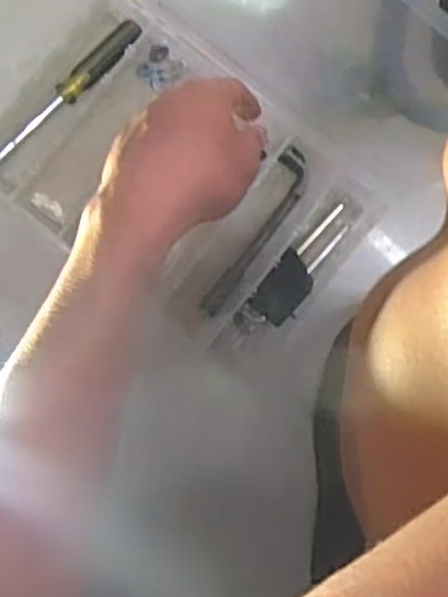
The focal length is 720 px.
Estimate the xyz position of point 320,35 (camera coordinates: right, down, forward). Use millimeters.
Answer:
(63, -171, 462)

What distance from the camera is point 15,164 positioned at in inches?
21.01

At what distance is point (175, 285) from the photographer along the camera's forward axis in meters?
0.55

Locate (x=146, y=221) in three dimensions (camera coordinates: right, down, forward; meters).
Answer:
(-0.039, -0.039, 0.361)

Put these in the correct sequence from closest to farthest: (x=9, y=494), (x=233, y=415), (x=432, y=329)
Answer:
1. (x=432, y=329)
2. (x=9, y=494)
3. (x=233, y=415)

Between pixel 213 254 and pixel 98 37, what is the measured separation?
19.2cm

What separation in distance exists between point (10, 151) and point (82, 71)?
8.3 cm

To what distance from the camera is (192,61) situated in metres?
0.54

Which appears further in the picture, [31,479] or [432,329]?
[31,479]

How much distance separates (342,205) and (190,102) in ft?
0.69

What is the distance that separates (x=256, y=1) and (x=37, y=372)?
0.935 feet

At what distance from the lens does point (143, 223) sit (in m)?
0.36

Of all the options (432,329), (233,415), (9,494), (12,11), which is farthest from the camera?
(233,415)

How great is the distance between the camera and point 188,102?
40.0 cm

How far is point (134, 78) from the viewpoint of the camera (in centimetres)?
54.9

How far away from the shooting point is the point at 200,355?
22.41 inches

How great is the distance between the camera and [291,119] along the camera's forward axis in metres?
0.54

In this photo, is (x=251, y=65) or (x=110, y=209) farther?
(x=251, y=65)

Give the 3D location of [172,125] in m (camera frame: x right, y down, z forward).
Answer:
(-0.028, -0.096, 0.393)

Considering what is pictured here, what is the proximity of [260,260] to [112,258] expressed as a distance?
229 millimetres

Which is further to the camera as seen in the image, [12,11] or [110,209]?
[12,11]

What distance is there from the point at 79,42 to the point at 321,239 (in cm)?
24.4

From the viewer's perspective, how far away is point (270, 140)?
0.56 meters
